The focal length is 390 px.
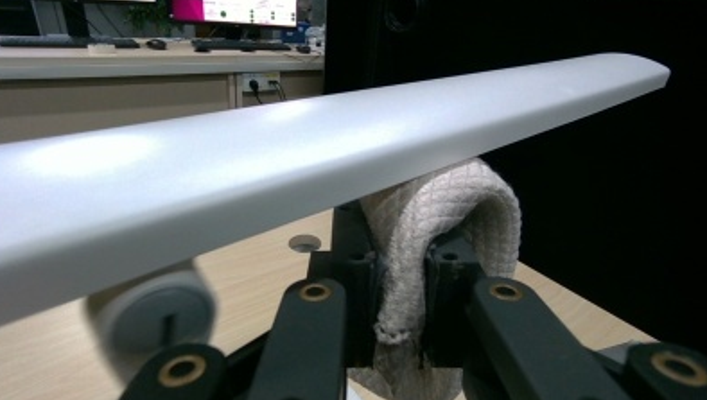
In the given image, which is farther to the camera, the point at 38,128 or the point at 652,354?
the point at 38,128

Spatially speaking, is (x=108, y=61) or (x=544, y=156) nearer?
(x=544, y=156)

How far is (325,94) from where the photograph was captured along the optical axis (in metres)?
1.586

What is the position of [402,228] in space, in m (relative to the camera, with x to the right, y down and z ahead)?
(0.011, 0.006, 0.085)

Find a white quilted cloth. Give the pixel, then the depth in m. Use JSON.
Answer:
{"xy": [435, 207], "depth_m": 0.086}

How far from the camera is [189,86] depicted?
1543mm

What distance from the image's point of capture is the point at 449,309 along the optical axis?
0.080 m

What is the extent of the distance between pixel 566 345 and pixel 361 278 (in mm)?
37

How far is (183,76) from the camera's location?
59.55 inches

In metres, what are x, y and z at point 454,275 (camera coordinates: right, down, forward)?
(0.020, 0.015, 0.078)

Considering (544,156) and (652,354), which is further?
(544,156)

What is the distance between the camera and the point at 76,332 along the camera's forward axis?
0.403m

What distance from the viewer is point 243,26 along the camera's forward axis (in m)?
1.896

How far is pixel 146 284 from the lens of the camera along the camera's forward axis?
0.140 ft

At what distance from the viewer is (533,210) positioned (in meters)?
1.232

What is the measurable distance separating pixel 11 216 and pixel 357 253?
5.5cm

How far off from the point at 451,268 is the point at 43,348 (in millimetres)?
468

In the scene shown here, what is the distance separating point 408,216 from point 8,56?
64.06 inches
